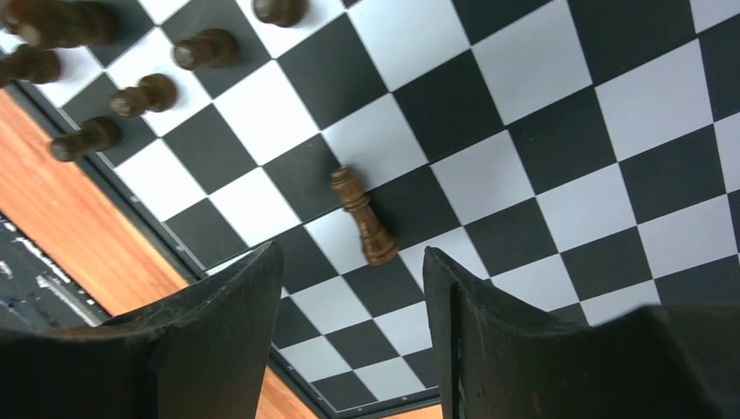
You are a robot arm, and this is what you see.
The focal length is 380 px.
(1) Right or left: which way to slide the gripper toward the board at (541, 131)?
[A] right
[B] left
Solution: [A]
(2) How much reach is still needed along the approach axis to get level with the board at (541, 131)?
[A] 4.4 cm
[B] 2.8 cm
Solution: [A]
